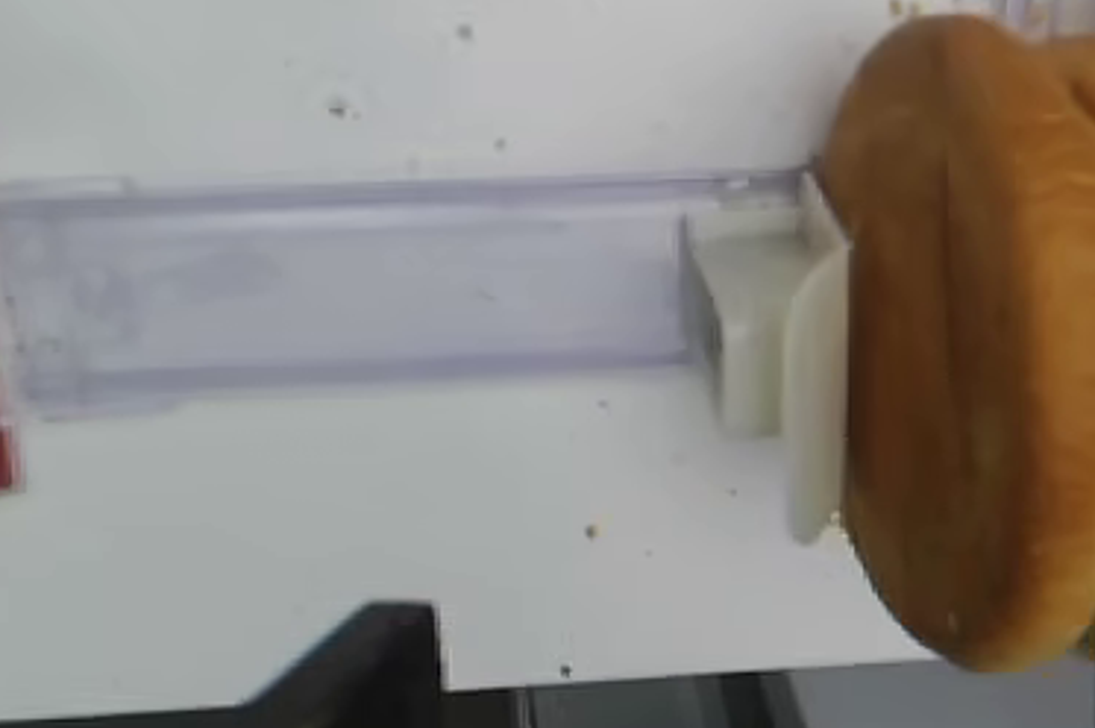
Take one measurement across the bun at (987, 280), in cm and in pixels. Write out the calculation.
Actual size ≈ 8.0 cm
Edges: (971, 18), (1011, 666)
Apparent size = √((1011 - 971)² + (666 - 18)²) = 649 px
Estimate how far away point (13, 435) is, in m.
0.24
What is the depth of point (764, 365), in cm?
19.8
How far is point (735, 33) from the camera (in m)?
0.23
